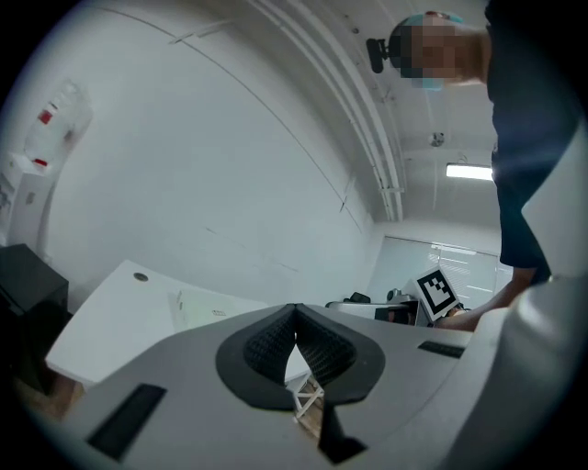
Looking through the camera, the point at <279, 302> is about 1.26 m away.
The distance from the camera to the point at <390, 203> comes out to 1.93 m.
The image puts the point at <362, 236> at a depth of 2.26 m.
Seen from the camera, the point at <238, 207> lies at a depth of 0.91 m.
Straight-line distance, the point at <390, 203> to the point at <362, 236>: 0.73 m.
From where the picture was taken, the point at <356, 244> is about 2.13 m away.
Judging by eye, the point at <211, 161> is 0.74 m from the camera.
